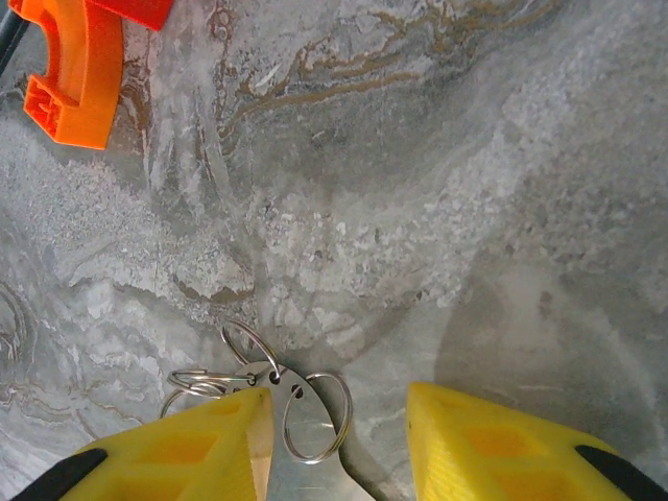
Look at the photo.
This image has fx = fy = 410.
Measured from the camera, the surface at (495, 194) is 9 cm away.
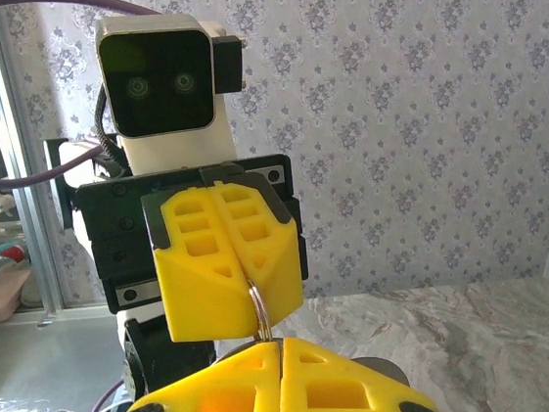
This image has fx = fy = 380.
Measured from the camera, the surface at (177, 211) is 14 cm away.
